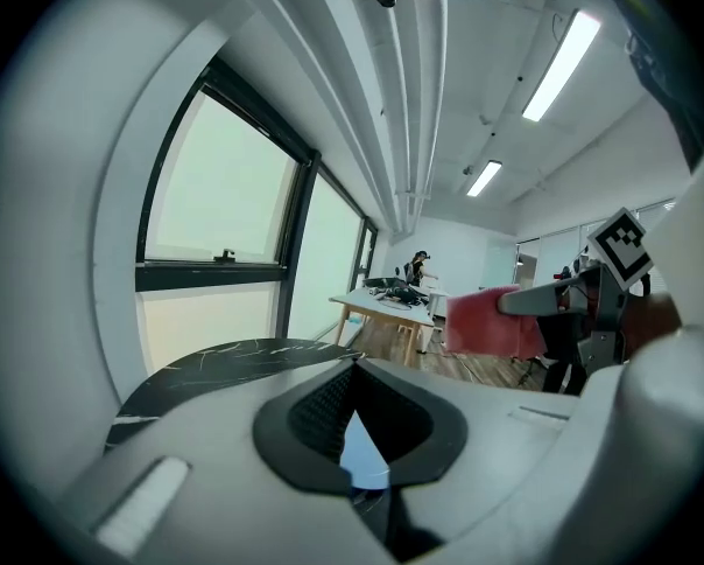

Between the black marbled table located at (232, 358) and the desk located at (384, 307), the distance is 110.9 cm.
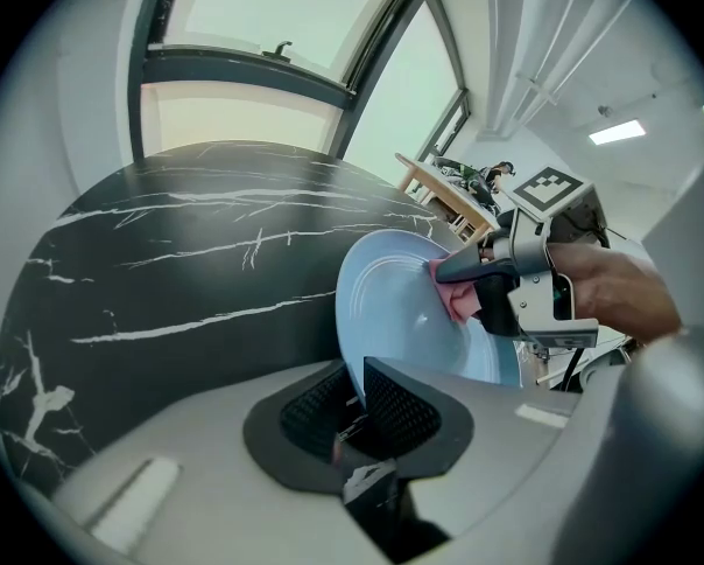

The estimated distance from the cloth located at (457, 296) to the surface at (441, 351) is 6.8 cm.
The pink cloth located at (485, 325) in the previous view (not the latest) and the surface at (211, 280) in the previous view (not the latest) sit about 91.8 cm from each other.
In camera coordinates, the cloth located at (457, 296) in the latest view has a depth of 19.0 cm.
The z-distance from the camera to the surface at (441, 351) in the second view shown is 16.3 cm.
